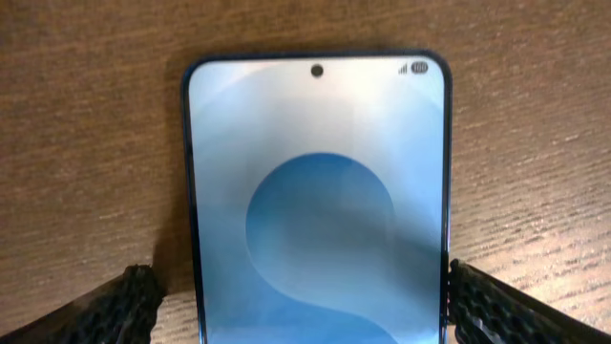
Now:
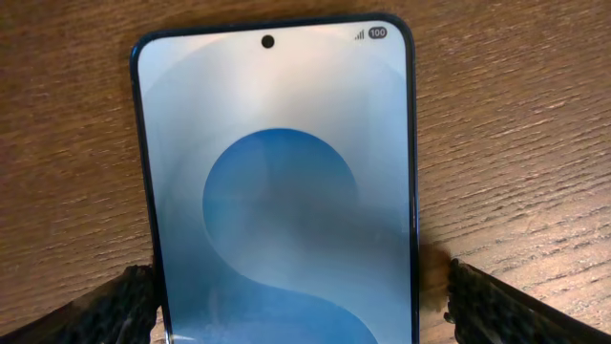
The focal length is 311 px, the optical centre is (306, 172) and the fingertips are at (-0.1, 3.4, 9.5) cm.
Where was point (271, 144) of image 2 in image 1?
[315, 168]
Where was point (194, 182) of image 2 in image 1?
[238, 201]
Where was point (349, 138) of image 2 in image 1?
[389, 162]
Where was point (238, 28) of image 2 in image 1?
[289, 56]
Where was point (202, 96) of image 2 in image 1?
[252, 120]
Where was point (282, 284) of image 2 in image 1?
[314, 298]
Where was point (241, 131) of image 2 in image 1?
[287, 154]
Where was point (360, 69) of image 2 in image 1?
[402, 100]
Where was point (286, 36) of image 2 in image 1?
[335, 67]
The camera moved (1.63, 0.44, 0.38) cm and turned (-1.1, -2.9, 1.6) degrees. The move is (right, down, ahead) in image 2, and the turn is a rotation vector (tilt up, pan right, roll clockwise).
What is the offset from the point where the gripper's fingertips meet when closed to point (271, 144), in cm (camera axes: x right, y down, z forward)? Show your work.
Same point in image 1: (315, 168)
Lens distortion: small
Corrected for the turn = (315, 168) rotated by (1.1, 2.9, -1.6) degrees = (331, 162)
Parallax in x = 331 - 271 = 60 px
Pixels from centre = 331 - 306 = 25 px
Depth = (focal length * move right - pixels from centre * move ahead) / parallax = (311 * 1.63 - 25 * 0.38) / 60 = (506.93 - 9.5) / 60 = 497.43 / 60 = 8.3 cm
Right of the camera = (x - centre x) * depth / focal length = (271 - 306) * 8.3 / 311 = -0.9 cm
Down from the camera = (y - centre y) * depth / focal length = (144 - 172) * 8.3 / 311 = -0.7 cm
Offset = (right, down, depth) - fingertips = (-0.9, -0.7, 8.3) - (-0.1, 3.4, 9.5) = (-0.8, -4.1, -1.2) cm
Would the fingertips close on that exact spot? no
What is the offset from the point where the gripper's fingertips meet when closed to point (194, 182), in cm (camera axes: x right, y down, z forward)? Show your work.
Same point in image 1: (238, 201)
Lens distortion: small
Corrected for the turn = (238, 201) rotated by (1.1, 2.9, -1.6) degrees = (255, 196)
Parallax in x = 255 - 194 = 61 px
Pixels from centre = 255 - 306 = -51 px
Depth = (focal length * move right - pixels from centre * move ahead) / parallax = (311 * 1.63 - (-51) * 0.38) / 61 = (506.93 - (-19.38)) / 61 = 526.31 / 61 = 8.6 cm
Right of the camera = (x - centre x) * depth / focal length = (194 - 306) * 8.6 / 311 = -3.1 cm
Down from the camera = (y - centre y) * depth / focal length = (182 - 172) * 8.6 / 311 = 0.3 cm
Offset = (right, down, depth) - fingertips = (-3.1, 0.3, 8.6) - (-0.1, 3.4, 9.5) = (-3.0, -3.1, -0.9) cm
Would the fingertips close on that exact spot? no
